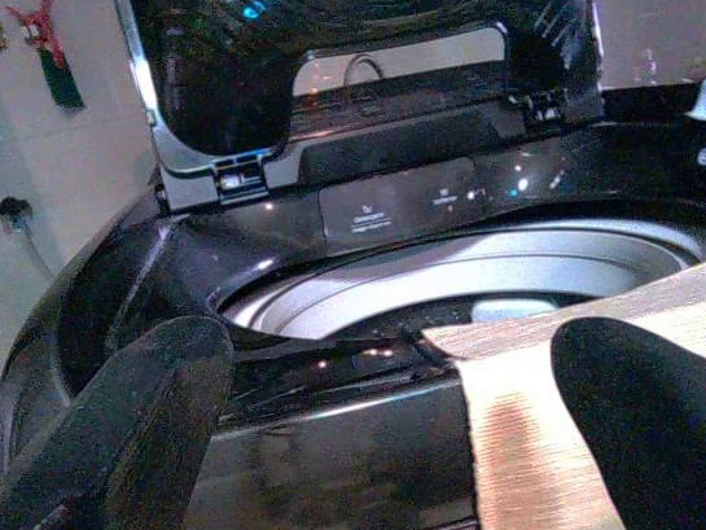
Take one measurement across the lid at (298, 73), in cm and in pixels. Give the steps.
Physical size ≈ 49.4 cm
Endpoints: (136, 73), (596, 73)
Apparent size = 596 − 136 = 460 px
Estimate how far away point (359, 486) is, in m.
0.170
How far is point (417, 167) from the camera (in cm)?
60.1
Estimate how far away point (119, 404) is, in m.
0.068
